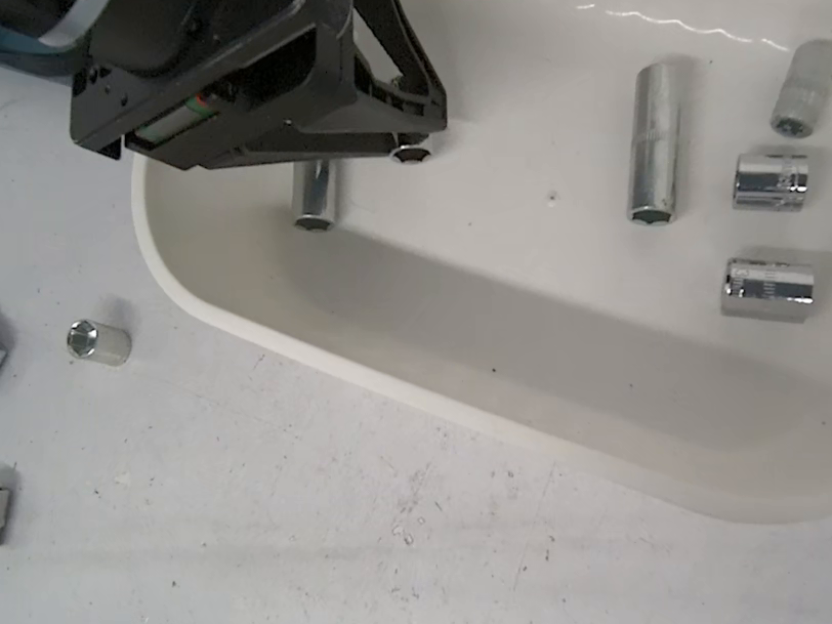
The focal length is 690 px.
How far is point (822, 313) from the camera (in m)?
0.222
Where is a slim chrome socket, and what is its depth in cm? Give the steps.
Pixel: (659, 83)
Edge pixels: (650, 224), (661, 61)
Span in the image = √((661 - 650)² + (224 - 61)²) = 163 px
Real span ≈ 5.4 cm
Distance from the camera = focal length × real span / span in the image = 690 × 5.4 / 163 = 22.9 cm
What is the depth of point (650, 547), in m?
0.230
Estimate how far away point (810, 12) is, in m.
0.229
